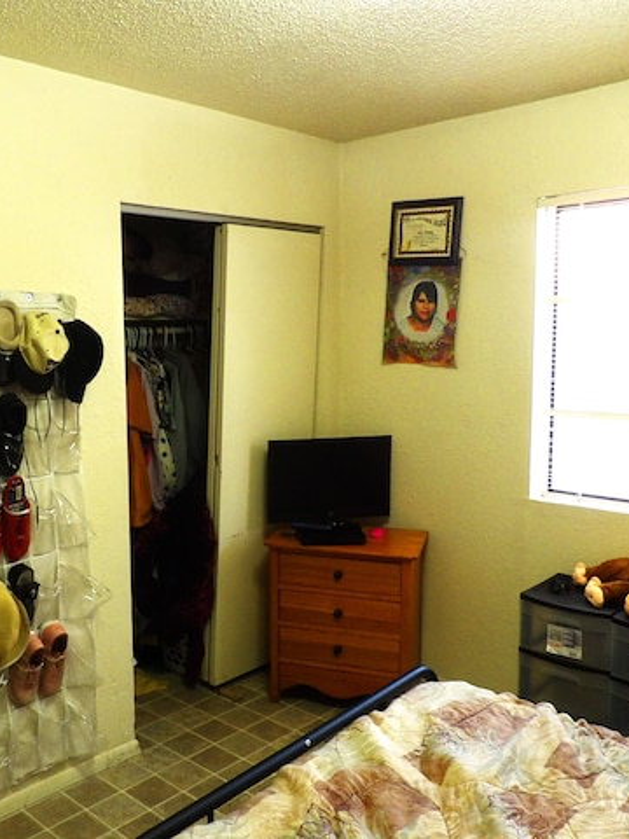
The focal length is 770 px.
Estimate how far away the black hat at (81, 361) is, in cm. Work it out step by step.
Opposite edges: (85, 321), (75, 403)
Real size across the line of sight: about 28.0 cm
Size in the image = sqrt((85 - 75)^2 + (403 - 321)^2) = 83 px
Distance from the camera = focal length * real size / size in the image = 770 * 28.0 / 83 = 259.8 cm
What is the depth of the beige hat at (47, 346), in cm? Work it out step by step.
Opposite edges: (43, 311), (43, 374)
Real size across the line of sight: about 20.4 cm
Size in the image = 374 - 311 = 63 px
Distance from the camera = focal length * real size / size in the image = 770 * 20.4 / 63 = 249.3 cm
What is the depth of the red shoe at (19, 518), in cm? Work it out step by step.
Opposite edges: (16, 475), (16, 562)
Real size across the line of sight: about 28.7 cm
Size in the image = 562 - 475 = 87 px
Distance from the camera = focal length * real size / size in the image = 770 * 28.7 / 87 = 254.0 cm
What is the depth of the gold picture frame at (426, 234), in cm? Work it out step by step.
Opposite edges: (389, 230), (461, 230)
Real size across the line of sight: about 31.2 cm
Size in the image = 461 - 389 = 72 px
Distance from the camera = focal length * real size / size in the image = 770 * 31.2 / 72 = 333.7 cm
